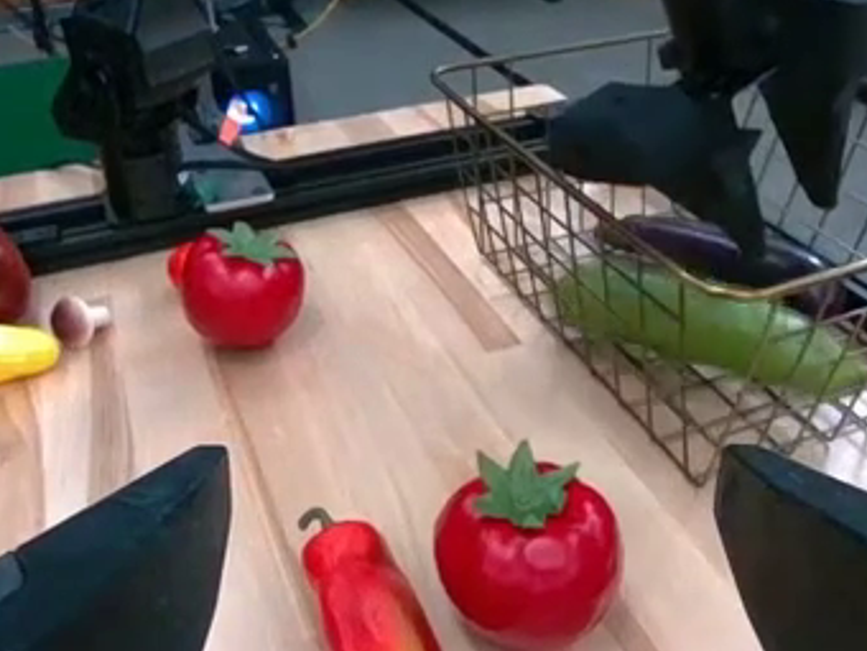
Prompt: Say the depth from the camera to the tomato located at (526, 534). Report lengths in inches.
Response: 11.3 inches

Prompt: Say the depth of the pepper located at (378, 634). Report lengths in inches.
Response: 11.3 inches

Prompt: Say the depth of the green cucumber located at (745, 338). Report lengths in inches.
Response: 15.9 inches

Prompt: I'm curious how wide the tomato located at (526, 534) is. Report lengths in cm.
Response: 6.6 centimeters

